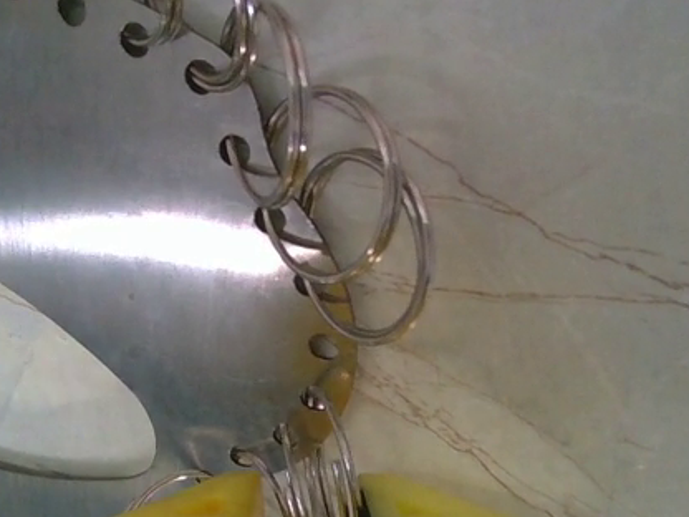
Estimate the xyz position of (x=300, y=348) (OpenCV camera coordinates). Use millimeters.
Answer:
(-6, 13, 92)

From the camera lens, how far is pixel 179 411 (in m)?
0.104

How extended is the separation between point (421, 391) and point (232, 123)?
0.044m

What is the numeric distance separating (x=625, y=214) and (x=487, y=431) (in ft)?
0.114

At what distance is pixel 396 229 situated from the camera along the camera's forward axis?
0.082 metres

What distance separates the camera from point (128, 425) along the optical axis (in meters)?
0.111

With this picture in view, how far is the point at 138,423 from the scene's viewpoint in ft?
0.362

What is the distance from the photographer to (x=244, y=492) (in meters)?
0.081

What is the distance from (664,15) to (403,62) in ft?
0.085

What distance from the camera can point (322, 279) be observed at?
8.5 centimetres

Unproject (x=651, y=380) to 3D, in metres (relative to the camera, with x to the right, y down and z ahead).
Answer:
(0.036, 0.014, 0.080)

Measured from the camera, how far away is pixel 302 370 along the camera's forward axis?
93 mm

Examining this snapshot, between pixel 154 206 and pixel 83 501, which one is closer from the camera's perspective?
pixel 154 206

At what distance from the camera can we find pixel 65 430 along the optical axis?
118 mm

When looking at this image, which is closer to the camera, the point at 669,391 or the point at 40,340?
the point at 669,391

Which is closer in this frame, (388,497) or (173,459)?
(388,497)

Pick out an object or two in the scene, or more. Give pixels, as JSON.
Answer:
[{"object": "keyring", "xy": [249, 19]}]

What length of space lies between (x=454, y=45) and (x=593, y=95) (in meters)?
0.015
